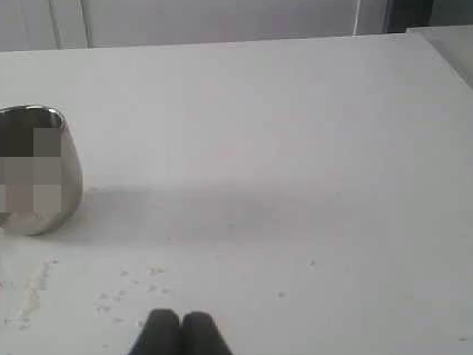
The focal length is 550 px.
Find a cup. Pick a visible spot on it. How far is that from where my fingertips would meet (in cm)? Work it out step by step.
Where the fingertips would meet: at (178, 348), depth ~ 12.0 cm
Cup: at (25, 169), depth ~ 37.6 cm
Forward = object depth - fingertip depth = 37.6 - 12.0 = 25.6 cm
Right of the fingertips ~ -10.6 cm
Down from the fingertips ~ -5.5 cm
Distance = sqrt(forward**2 + right**2 + down**2) = sqrt(25.6**2 + (-10.6)**2 + (-5.5)**2) = 28.2 cm
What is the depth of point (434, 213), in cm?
41.2
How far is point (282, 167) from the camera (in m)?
0.480
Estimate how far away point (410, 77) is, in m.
0.603
